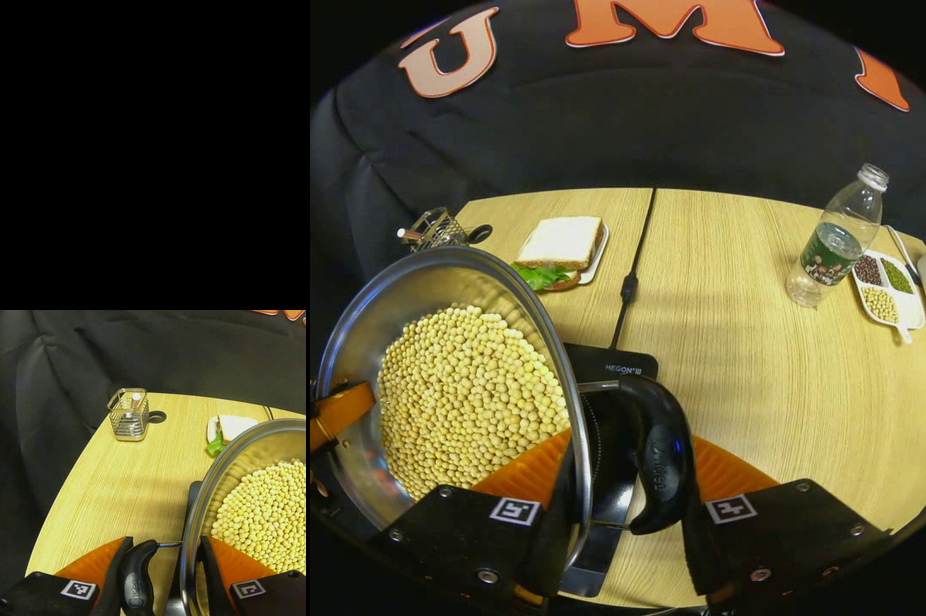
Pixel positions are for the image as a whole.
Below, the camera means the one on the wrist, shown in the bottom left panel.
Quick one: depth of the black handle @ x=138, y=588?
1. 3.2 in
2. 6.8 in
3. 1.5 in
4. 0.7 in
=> 1
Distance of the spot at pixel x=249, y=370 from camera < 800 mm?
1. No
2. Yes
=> 2
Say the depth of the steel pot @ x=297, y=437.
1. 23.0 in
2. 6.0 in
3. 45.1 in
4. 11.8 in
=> 2
